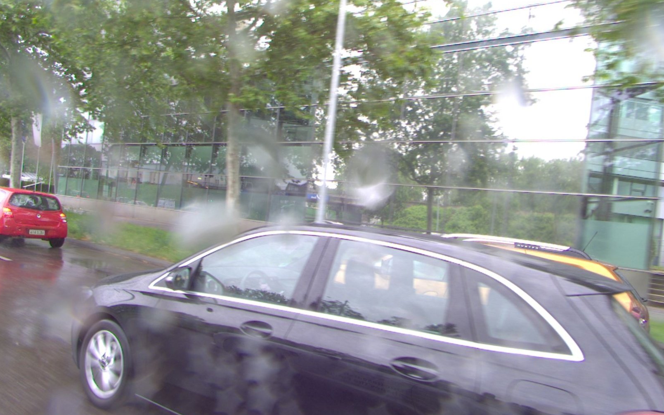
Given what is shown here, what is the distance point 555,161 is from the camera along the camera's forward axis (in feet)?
52.0

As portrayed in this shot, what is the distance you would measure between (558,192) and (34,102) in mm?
21648

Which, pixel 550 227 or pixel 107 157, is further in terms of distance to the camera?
pixel 107 157

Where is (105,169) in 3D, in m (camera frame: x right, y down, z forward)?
(-18.07, -2.86, 32.87)

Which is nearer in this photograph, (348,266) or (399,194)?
(348,266)

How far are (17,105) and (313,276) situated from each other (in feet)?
61.9

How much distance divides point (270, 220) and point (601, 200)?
15882 mm

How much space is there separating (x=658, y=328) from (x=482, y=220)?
16.1 m

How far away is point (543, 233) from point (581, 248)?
4.50ft

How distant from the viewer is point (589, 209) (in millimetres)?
15043

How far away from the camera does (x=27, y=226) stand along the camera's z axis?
1042 cm

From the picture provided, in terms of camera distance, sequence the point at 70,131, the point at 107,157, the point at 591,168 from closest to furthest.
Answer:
the point at 591,168
the point at 70,131
the point at 107,157

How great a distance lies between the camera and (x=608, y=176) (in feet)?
48.9

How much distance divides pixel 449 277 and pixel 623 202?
16056 mm

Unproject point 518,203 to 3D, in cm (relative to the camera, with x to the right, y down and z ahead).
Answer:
(756, -14, 1642)

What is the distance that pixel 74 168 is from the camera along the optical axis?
35.5 metres

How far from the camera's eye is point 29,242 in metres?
10.5

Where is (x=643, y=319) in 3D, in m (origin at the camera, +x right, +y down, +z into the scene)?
(1.37, 0.47, 1.75)

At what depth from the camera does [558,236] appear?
1552cm

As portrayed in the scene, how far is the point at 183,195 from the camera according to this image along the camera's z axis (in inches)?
1611

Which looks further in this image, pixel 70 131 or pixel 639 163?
pixel 70 131

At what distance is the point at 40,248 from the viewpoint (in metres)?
10.7

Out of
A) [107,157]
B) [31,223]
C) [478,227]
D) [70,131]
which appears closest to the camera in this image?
[31,223]
